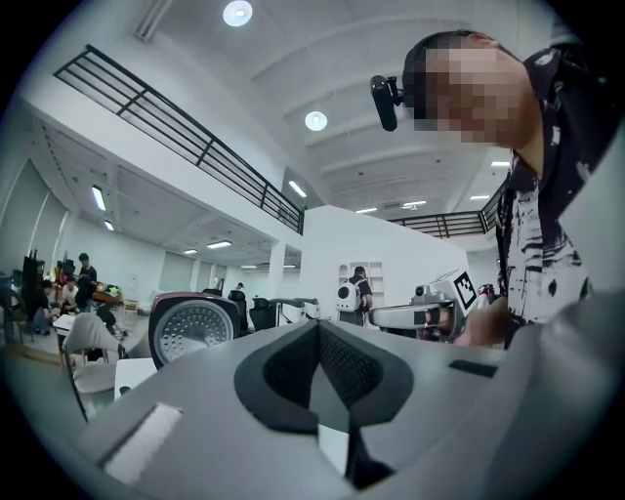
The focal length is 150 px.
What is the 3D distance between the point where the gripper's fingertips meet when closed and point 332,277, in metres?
3.46

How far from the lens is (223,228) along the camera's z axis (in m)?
3.20

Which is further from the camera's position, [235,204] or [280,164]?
[280,164]

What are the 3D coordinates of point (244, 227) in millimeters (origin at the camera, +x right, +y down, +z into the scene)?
(-1333, -400, 2659)

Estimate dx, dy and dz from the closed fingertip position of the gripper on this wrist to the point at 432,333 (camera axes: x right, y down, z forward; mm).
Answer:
(215, 109, 101)

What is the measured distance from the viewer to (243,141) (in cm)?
274.0

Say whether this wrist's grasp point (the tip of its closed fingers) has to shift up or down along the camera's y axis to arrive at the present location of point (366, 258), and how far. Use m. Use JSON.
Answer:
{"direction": "down", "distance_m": 0.188}

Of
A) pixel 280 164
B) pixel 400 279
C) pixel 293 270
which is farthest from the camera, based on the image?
pixel 293 270

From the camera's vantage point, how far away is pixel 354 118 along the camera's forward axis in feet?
12.28

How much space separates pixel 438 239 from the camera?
2792 millimetres

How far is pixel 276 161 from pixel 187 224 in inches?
115.08

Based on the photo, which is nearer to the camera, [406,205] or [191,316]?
[191,316]

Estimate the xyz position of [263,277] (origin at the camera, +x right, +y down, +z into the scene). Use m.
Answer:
(-2.431, 1.433, 6.743)

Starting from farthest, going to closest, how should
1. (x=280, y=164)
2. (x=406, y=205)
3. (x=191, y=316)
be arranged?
1. (x=406, y=205)
2. (x=280, y=164)
3. (x=191, y=316)

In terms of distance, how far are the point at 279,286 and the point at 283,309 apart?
0.86 m

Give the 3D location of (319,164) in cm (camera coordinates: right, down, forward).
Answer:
(23.4, -347.0, 564.8)

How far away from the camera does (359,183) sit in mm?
6364

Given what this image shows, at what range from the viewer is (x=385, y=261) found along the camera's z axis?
122.26 inches

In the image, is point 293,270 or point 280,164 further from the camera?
point 293,270

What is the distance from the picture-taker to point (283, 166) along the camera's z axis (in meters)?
4.05

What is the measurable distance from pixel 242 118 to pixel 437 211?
9.81 metres

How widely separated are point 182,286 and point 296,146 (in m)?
7.28

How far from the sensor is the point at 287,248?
13.301 feet

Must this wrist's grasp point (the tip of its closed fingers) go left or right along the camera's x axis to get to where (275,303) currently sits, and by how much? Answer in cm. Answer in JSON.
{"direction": "left", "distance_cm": 67.4}

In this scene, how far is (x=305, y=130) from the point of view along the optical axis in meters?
4.21

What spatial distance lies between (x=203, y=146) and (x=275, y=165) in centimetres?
212.6

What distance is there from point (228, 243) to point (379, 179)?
6.49 metres
